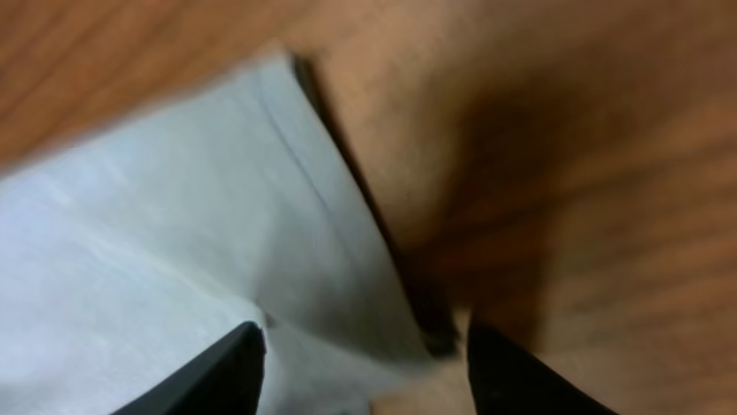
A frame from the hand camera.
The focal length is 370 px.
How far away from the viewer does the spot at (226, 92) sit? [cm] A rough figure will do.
9 centimeters

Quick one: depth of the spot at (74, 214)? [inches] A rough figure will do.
4 inches

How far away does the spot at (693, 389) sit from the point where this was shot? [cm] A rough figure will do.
9 centimeters

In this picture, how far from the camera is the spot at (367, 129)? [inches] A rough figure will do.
4 inches

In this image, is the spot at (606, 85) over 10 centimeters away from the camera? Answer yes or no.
no

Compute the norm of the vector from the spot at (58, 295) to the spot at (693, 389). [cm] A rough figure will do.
19 centimeters

